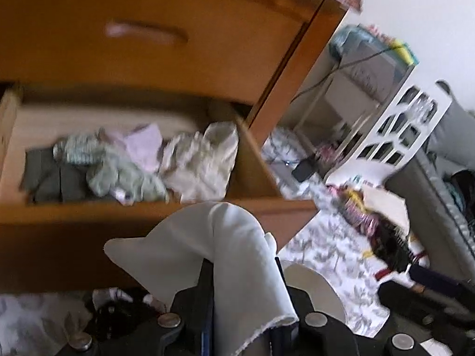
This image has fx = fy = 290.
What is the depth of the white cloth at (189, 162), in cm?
40.0
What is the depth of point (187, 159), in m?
0.39
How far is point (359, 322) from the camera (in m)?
0.56
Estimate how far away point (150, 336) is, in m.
0.07
